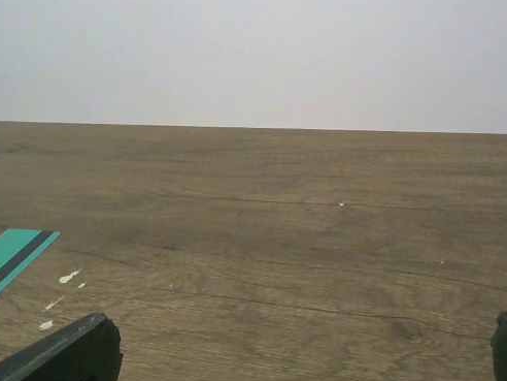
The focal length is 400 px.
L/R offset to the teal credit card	24.4 cm to the left
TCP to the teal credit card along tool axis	19.3 cm
